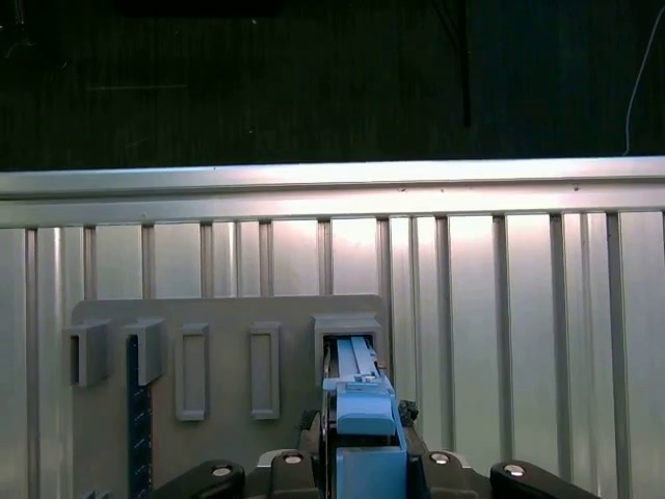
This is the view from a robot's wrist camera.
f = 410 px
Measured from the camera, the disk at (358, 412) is 4.7 inches away.
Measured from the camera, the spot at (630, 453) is 10.9 inches away.
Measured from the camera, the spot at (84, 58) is 42.4 inches away.
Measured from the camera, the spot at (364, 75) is 43.1 inches away.
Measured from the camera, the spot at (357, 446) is 4.7 inches away.
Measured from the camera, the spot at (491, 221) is 11.1 inches away.
